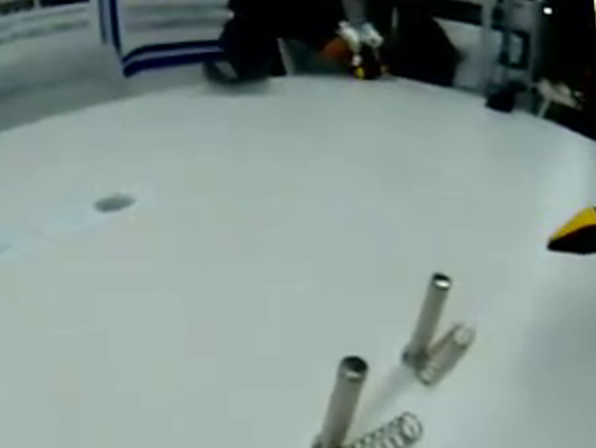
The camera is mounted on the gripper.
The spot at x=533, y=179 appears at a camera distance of 63.6 cm.
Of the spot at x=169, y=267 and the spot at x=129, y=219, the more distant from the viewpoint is the spot at x=129, y=219.
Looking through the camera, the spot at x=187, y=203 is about 40.7 cm away.
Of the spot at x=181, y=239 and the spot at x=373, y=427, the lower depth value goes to the spot at x=373, y=427.
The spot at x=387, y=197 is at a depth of 46.2 cm.
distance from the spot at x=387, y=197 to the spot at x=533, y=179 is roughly 35.2 cm
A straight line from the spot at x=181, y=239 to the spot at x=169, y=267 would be 4.4 cm long.
